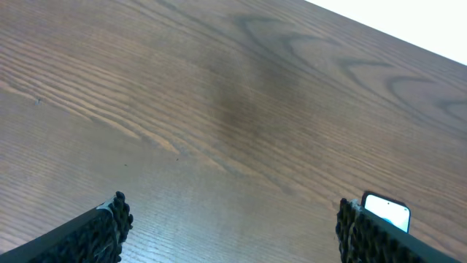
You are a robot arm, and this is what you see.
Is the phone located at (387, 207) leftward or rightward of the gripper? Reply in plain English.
The side of the gripper that the phone located at (387, 207) is on is the right.
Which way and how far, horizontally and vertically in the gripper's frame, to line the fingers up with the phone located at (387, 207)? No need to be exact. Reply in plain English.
To center the phone located at (387, 207) on the tool axis, the gripper moves 0.23 m right and 0.19 m down.
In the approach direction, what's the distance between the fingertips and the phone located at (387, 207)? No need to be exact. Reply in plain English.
The along-axis distance from the fingertips to the phone located at (387, 207) works out to 0.20 m.
